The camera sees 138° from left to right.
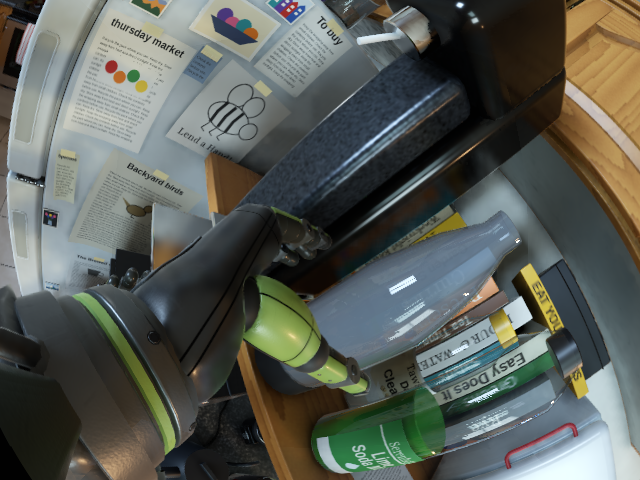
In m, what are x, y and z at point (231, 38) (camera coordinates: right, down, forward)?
(-0.122, -0.277, 0.276)

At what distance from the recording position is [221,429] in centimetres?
55.7

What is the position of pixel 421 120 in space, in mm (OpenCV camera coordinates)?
(79, -93, 181)

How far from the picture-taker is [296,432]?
222mm

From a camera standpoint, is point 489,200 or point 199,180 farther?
point 489,200

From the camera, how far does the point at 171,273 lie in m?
0.077

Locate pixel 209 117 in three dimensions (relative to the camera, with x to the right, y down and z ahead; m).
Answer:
(-0.178, -0.198, 0.371)

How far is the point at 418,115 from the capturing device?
179mm

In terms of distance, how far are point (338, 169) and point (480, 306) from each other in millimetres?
294

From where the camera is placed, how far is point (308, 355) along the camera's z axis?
4.35 inches

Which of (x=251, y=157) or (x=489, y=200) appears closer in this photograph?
(x=251, y=157)

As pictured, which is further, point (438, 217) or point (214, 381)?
point (438, 217)

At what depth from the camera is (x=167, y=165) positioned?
0.411 m

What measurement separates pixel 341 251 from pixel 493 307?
0.811 feet

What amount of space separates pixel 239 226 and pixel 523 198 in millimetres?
641

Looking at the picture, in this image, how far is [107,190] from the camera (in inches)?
15.11

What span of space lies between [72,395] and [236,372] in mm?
407

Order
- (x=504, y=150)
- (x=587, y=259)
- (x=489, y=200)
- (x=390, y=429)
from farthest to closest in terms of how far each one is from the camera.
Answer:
1. (x=489, y=200)
2. (x=587, y=259)
3. (x=504, y=150)
4. (x=390, y=429)

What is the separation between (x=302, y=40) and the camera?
31.6cm

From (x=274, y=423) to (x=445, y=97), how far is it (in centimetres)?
32.4

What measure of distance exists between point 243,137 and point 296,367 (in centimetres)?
41.4

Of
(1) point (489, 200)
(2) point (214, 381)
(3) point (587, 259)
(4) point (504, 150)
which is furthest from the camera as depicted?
(1) point (489, 200)

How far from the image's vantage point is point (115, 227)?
0.462 meters
